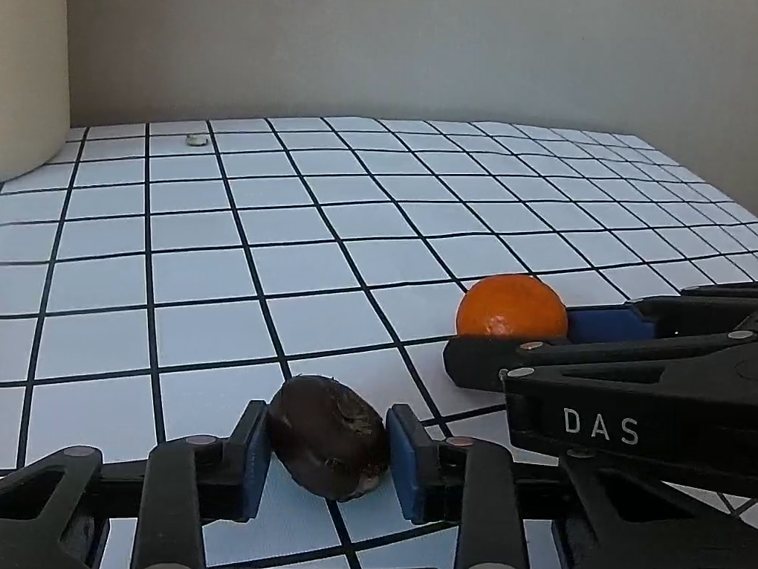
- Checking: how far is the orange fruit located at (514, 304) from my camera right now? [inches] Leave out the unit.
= 7.5
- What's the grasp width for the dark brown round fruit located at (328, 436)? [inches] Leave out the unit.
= 1.3
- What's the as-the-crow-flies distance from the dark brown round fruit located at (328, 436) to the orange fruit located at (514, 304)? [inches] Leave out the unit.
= 3.7
